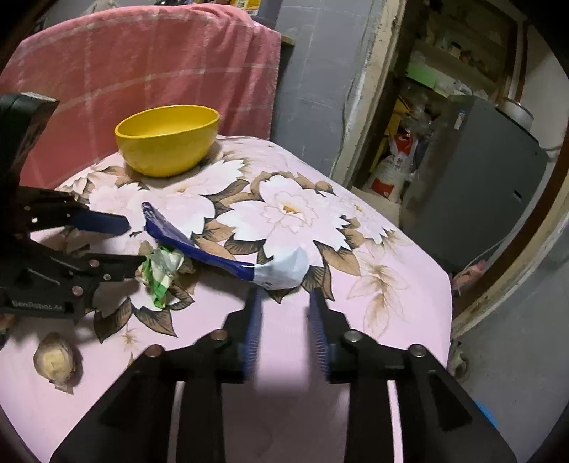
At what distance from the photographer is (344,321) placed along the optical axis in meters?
0.089

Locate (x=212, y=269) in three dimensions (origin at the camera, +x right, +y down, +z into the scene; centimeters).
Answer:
(-5.2, 2.4, 15.7)

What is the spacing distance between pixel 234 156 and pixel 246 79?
0.898 feet

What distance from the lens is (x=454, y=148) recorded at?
0.624 meters

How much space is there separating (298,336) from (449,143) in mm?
1031

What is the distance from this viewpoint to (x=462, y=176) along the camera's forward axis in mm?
646

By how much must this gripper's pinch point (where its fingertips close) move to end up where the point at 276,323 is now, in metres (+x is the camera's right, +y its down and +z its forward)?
(-0.005, 0.018, 0.002)

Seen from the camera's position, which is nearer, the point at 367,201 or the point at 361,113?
the point at 361,113

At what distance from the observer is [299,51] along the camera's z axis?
17.25 inches

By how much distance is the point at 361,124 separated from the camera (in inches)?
19.56

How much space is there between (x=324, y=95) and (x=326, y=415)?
631 millimetres

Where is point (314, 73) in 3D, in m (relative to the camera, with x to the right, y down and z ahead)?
(0.088, -0.438, 0.463)

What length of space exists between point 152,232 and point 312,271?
117 mm

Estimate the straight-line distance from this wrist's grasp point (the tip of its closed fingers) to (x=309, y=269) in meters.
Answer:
0.036

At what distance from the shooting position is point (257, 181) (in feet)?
0.693

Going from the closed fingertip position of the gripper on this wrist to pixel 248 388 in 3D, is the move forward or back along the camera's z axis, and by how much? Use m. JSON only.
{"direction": "back", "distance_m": 0.030}

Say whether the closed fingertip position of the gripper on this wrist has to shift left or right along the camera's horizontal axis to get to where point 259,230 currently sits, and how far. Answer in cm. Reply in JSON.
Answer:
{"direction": "left", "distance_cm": 2.0}

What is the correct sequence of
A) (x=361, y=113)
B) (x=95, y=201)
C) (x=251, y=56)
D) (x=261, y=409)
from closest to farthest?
(x=261, y=409), (x=95, y=201), (x=251, y=56), (x=361, y=113)

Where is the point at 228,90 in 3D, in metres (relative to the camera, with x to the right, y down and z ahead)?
(-0.108, -0.297, 0.363)

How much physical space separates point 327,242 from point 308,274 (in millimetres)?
31

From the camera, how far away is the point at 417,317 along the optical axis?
139 millimetres

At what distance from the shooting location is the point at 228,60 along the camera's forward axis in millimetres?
308

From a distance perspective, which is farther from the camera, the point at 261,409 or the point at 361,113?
the point at 361,113

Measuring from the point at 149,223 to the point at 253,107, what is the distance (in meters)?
0.431

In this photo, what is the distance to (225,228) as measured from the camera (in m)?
0.181

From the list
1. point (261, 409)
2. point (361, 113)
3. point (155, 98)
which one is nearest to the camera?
point (261, 409)

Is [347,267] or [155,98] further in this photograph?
[155,98]
